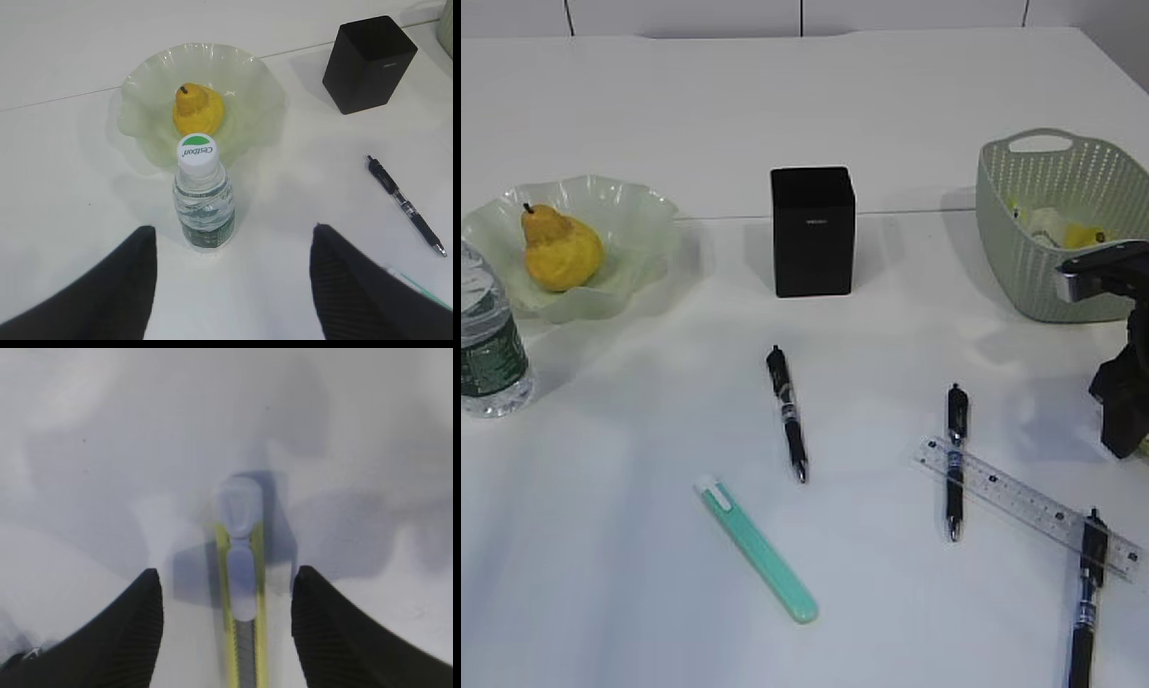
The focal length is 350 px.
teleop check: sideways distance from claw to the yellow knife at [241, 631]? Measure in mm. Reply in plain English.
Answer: For the fingers to line up with the yellow knife at [241, 631], the hand should shift 6 mm to the right.
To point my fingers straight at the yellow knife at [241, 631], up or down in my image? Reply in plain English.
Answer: To point straight at the yellow knife at [241, 631], the robot's hand shifts in its camera picture down.
